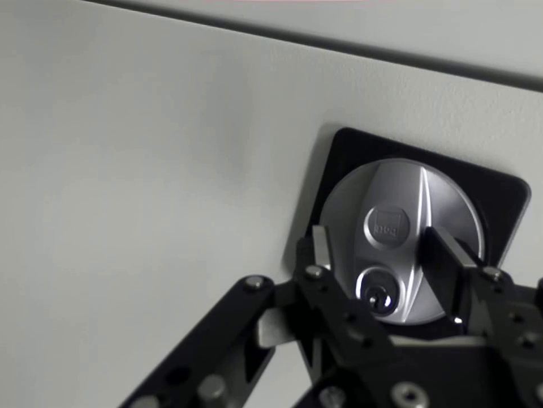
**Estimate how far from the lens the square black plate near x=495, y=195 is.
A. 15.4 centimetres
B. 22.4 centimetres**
A

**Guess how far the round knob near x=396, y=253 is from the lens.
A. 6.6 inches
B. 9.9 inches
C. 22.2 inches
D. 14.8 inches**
A

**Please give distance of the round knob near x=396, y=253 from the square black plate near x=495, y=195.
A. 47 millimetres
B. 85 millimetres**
A

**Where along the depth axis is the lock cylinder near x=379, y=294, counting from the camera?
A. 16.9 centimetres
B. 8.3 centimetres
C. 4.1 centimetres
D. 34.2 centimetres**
A

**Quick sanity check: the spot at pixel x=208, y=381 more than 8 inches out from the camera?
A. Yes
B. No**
B

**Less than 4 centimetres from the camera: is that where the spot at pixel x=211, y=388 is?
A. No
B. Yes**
A

